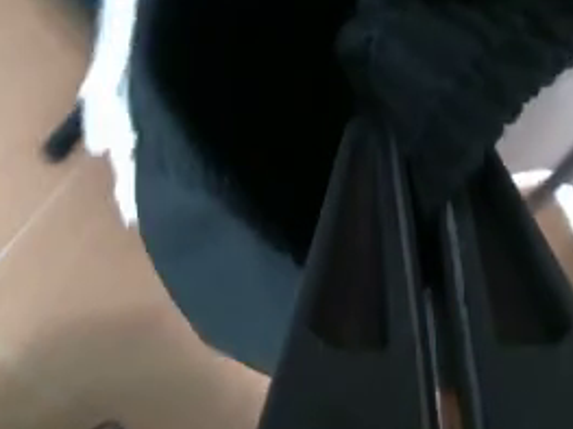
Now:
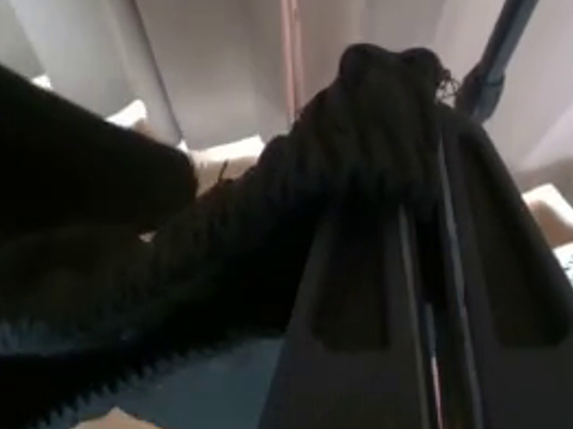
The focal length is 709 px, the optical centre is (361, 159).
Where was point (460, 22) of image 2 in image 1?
out of view
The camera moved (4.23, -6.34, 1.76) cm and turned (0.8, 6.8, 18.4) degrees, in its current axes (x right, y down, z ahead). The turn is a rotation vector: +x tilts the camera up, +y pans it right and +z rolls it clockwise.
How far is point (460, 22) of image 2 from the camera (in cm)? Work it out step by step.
In image 1: out of view, so can't triangulate
Estimated depth ≈ 90.5 cm
